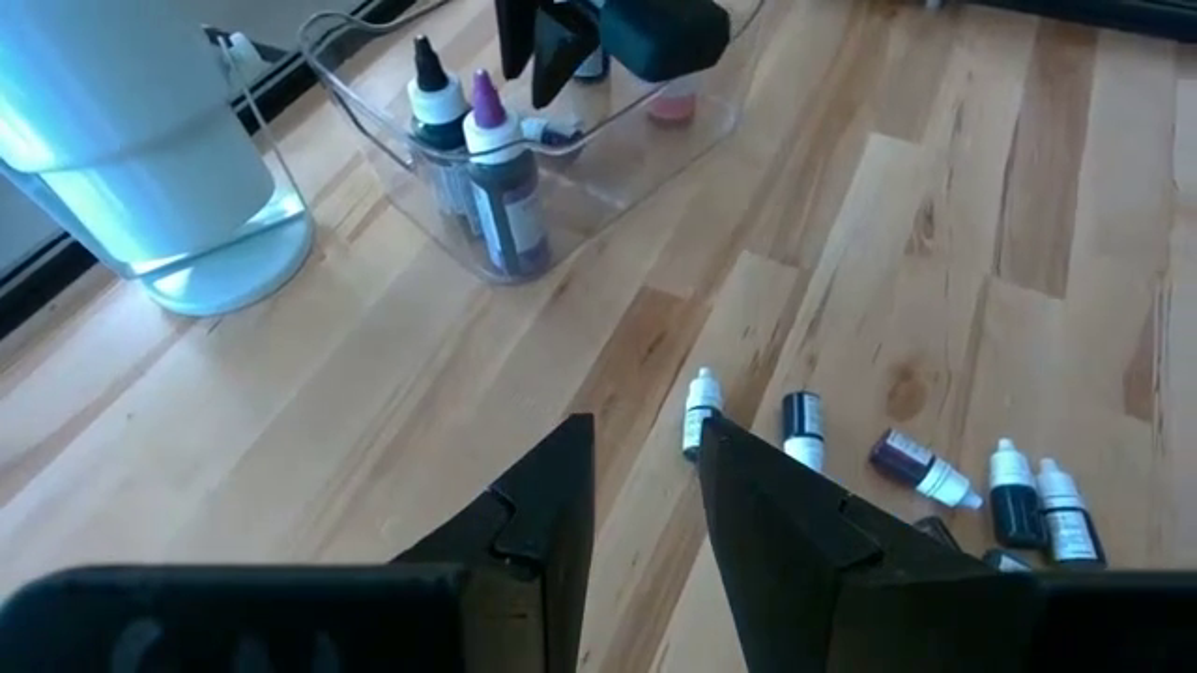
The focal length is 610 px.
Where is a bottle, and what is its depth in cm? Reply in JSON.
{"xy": [904, 458], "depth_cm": 28.0}
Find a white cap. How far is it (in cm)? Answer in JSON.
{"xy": [1007, 460], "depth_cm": 27.6}
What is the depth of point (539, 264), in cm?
36.2
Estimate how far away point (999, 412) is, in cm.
30.7
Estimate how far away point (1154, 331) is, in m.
0.330
